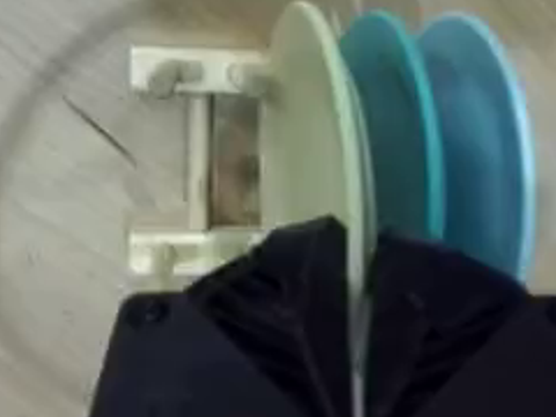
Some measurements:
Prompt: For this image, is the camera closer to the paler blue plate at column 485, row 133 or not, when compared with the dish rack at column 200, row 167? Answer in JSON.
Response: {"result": true}

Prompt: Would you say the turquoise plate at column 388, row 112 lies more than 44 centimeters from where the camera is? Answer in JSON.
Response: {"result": false}

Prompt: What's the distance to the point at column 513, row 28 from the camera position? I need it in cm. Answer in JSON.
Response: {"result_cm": 32.4}

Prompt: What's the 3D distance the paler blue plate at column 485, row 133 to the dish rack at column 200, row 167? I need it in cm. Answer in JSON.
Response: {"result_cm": 12.6}

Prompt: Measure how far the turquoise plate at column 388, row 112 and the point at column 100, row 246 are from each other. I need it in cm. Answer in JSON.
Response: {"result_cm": 14.0}

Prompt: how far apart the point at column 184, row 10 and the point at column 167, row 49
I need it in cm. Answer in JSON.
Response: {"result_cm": 1.6}

